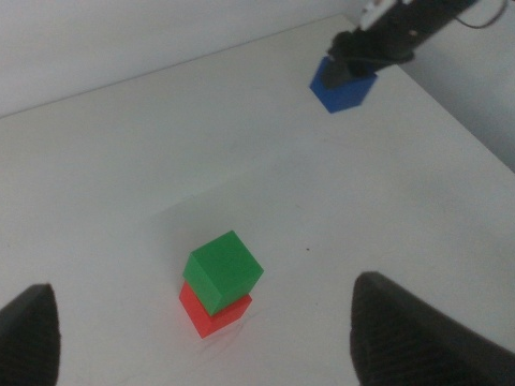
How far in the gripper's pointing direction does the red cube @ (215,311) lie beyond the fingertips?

Around 27.8 centimeters.

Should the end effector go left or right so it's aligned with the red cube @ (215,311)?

Right.

